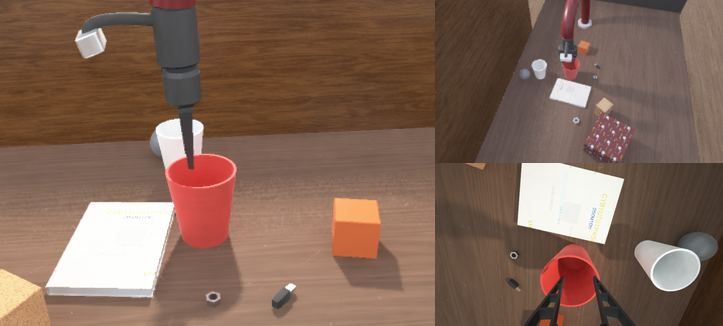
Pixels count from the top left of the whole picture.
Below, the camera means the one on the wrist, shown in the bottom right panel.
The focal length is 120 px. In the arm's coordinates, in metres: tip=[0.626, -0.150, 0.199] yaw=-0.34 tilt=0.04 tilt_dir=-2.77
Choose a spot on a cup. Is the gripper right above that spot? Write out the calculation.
Cup: at (573, 275)
Spot straight below the gripper: (579, 252)
Error right in the picture ≈ -0.014 m
Error up in the picture ≈ -0.045 m
Picture right, in the arm's axes = (cos(yaw), sin(yaw)) = (cos(-0.34), sin(-0.34)) = (0.943, -0.333)
Picture up, in the arm's axes = (-sin(yaw), cos(yaw)) = (0.333, 0.943)
Move = error right × picture right + error up × picture up = -0.014 × (0.943, -0.333) + (-0.045) × (0.333, 0.943) = (-0.028, -0.038) m
Goal = tip + move = (0.626, -0.150) + (-0.028, -0.038) = (0.598, -0.188) m
Distance to move = √((-0.028)² + (-0.038)²) = 0.047 m
Lined up (within 0.02 m)? 0.047 ≥ 0.02, so no
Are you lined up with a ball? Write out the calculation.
Ball: at (699, 245)
Spot straight below the gripper: (579, 252)
Error right in the picture ≈ 0.216 m
Error up in the picture ≈ 0.032 m
Picture right, in the arm's axes = (cos(yaw), sin(yaw)) = (cos(-0.34), sin(-0.34)) = (0.943, -0.333)
Picture up, in the arm's axes = (-sin(yaw), cos(yaw)) = (0.333, 0.943)
Move = error right × picture right + error up × picture up = 0.216 × (0.943, -0.333) + 0.032 × (0.333, 0.943) = (0.214, -0.042) m
Goal = tip + move = (0.626, -0.150) + (0.214, -0.042) = (0.840, -0.192) m
Distance to move = √(0.214² + (-0.042)²) = 0.218 m
Lined up (within 0.02 m)? 0.218 ≥ 0.02, so no
